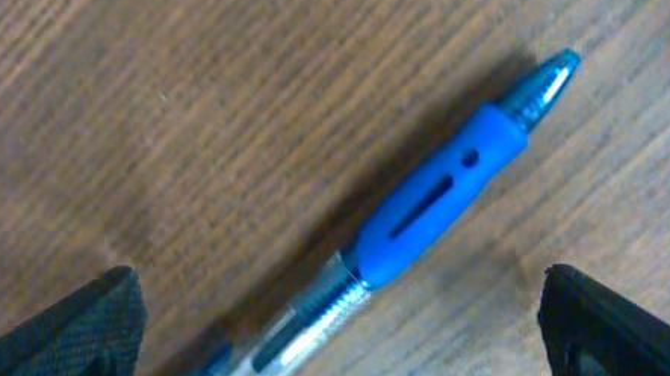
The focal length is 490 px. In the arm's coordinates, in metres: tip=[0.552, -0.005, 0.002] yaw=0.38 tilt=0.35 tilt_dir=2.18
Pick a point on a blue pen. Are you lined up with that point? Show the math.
Blue pen: pixel (442, 186)
Going straight down, the gripper lands at: (342, 290)
Error right in the picture ≈ 0.018 m
Error up in the picture ≈ 0.022 m
Picture right, in the arm's axes = (cos(yaw), sin(yaw)) = (cos(0.38), sin(0.38)) = (0.929, 0.371)
Picture up, in the arm's axes = (-sin(yaw), cos(yaw)) = (-0.371, 0.929)
Move = error right × picture right + error up × picture up = 0.018 × (0.929, 0.371) + 0.022 × (-0.371, 0.929) = (0.009, 0.027) m
Goal = tip + move = (0.552, -0.005) + (0.009, 0.027) = (0.561, 0.022) m
Distance to move = √(0.009² + 0.027²) = 0.028 m
Lined up (within 0.02 m)? 0.028 ≥ 0.02, so no
